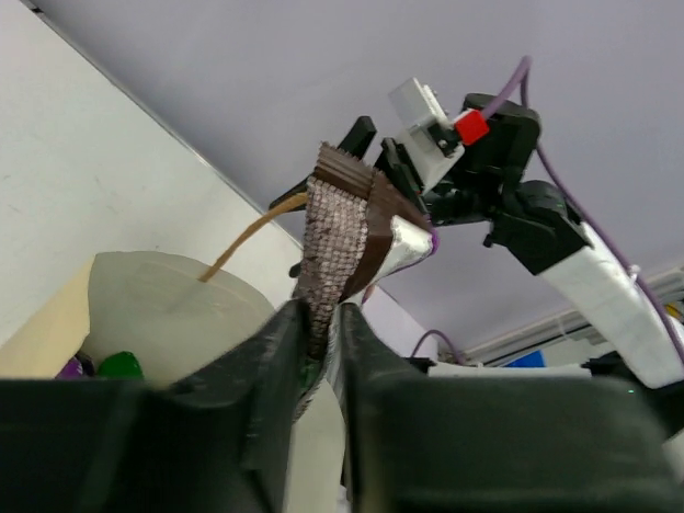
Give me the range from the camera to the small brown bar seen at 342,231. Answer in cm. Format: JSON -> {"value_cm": 14.1}
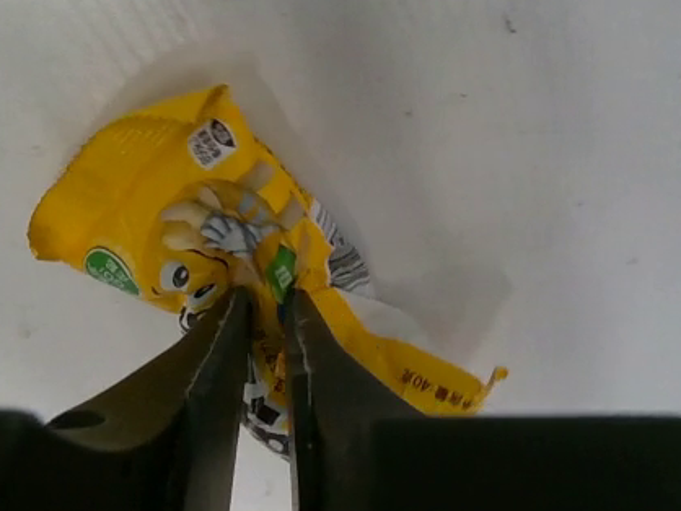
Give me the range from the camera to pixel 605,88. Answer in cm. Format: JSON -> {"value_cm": 14.2}
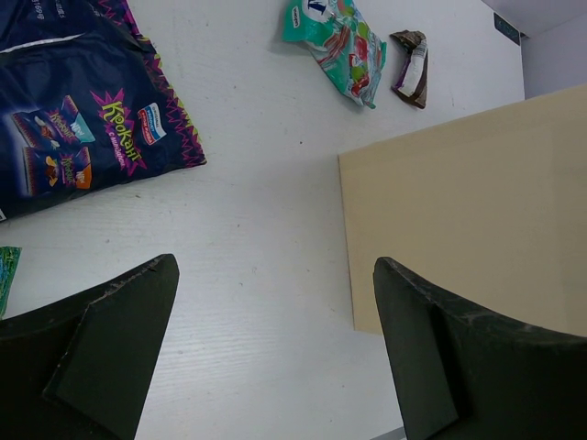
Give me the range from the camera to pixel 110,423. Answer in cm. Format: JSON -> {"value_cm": 9.7}
